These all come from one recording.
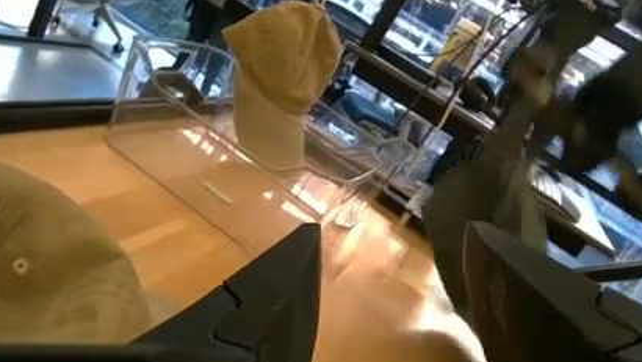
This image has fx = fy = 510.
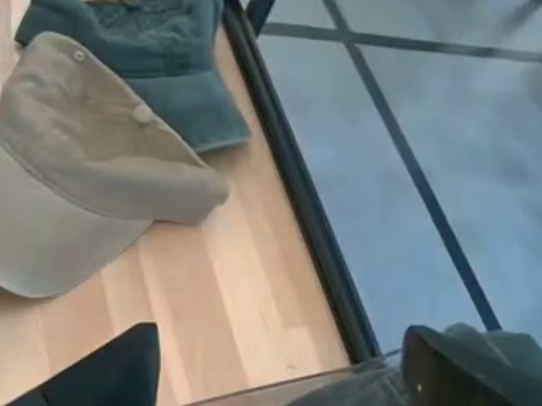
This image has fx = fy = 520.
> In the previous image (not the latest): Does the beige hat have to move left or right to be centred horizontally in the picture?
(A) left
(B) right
(B)
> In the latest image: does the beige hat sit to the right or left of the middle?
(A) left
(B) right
(A)
